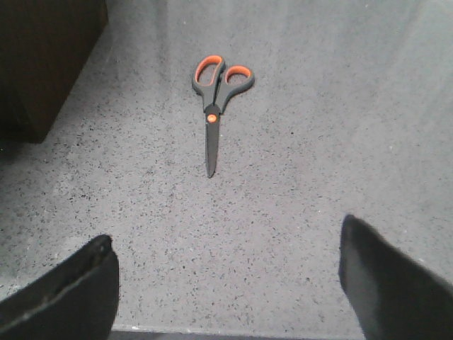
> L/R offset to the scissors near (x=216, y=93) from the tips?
Left by 1.5 centimeters
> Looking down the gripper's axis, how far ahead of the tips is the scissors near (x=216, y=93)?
About 33.1 centimeters
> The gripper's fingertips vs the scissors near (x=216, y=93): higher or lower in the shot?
Lower
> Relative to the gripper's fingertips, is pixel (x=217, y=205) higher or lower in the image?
Higher
